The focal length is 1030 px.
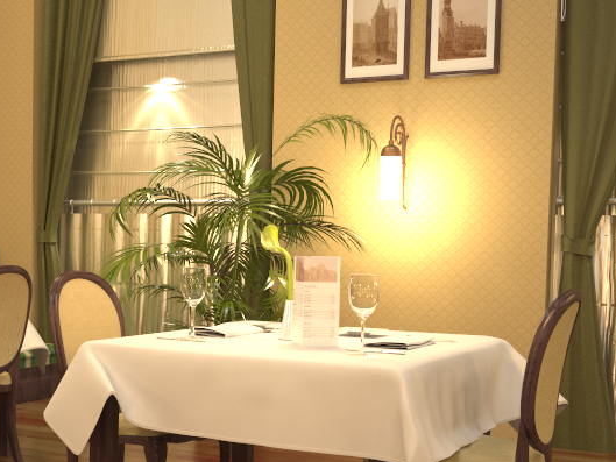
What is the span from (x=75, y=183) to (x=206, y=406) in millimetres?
4652

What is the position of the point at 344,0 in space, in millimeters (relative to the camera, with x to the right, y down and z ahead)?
(202, -1332, 6155)

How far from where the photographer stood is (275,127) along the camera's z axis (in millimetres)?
6341

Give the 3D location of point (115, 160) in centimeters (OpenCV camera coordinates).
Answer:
(-133, -49, 711)

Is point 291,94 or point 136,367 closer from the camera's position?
point 136,367

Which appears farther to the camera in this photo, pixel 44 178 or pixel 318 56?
pixel 44 178

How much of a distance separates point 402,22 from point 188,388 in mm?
3609

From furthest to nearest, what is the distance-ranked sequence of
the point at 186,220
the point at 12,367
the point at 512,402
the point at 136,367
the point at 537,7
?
the point at 186,220, the point at 537,7, the point at 12,367, the point at 512,402, the point at 136,367

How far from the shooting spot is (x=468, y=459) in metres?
2.92

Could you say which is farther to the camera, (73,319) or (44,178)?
(44,178)

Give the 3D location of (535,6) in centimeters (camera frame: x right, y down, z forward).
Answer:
(119, -118, 572)

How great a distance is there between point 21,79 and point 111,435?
4.63 metres

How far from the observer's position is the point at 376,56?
6071 mm

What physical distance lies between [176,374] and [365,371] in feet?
1.88

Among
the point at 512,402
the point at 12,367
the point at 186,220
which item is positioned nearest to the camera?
the point at 512,402

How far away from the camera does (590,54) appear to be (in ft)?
18.4

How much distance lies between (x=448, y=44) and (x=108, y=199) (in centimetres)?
261

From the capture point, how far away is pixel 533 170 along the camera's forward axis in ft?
18.7

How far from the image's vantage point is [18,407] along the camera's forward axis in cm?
632

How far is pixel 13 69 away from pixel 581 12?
3.82 metres

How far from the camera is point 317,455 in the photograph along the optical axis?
519 cm

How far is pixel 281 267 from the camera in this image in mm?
6029

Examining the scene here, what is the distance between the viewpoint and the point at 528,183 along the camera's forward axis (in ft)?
18.7
